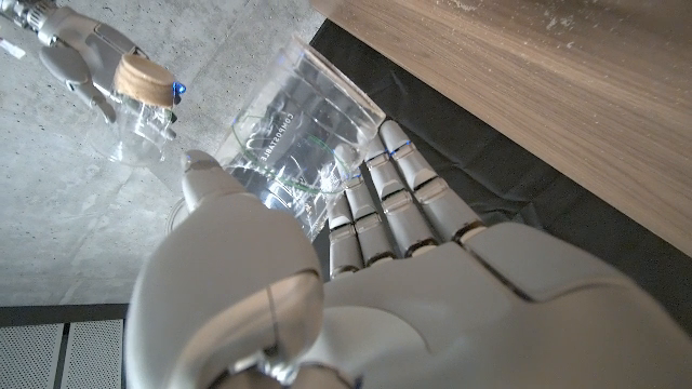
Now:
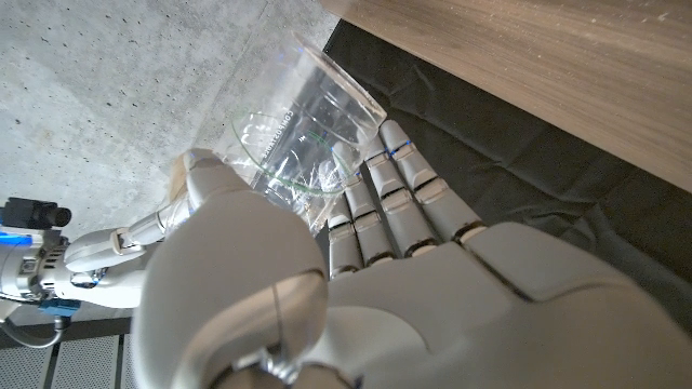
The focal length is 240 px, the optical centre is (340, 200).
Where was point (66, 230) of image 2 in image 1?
[11, 202]
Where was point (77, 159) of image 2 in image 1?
[31, 125]
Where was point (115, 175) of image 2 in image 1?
[74, 148]
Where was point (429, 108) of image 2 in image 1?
[402, 111]
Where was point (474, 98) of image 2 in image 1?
[440, 105]
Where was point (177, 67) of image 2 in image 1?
[155, 42]
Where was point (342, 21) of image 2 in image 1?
[327, 20]
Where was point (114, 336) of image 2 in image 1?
[58, 324]
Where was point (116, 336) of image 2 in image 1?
[60, 324]
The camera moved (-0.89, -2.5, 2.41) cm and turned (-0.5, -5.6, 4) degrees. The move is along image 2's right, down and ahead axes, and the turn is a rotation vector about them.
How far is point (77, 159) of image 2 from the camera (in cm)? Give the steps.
Same point in image 1: (31, 125)
Lens distortion: small
With the camera's turn undone = (31, 125) rotated by (0.5, 5.6, -4) degrees = (82, 150)
Disparity in y = 150 − 159 = -9 px, too small to triangulate
Depth by eye ≈ 72.1 cm
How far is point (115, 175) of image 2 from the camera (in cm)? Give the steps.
Same point in image 1: (74, 148)
Lens distortion: small
With the camera's turn undone = (74, 148) rotated by (0.5, 5.6, -4) degrees = (118, 167)
Disparity in y = 167 − 175 = -8 px, too small to triangulate
Depth by eye ≈ 79.5 cm
